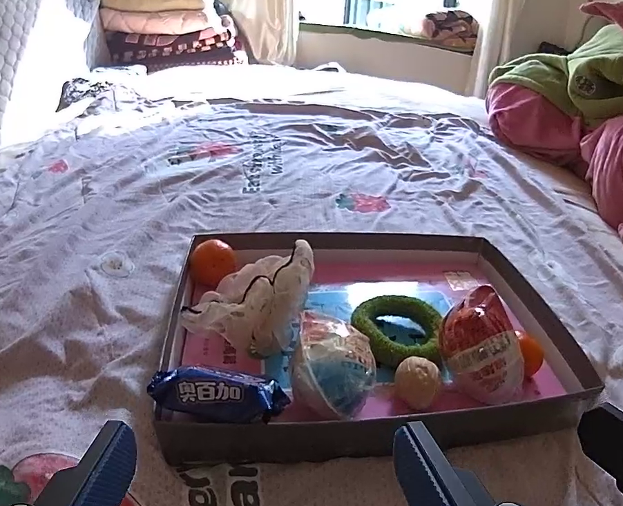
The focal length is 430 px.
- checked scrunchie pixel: Checked scrunchie not visible.
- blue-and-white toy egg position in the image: (335, 373)
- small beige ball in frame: True.
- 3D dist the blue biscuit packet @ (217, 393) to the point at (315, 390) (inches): 2
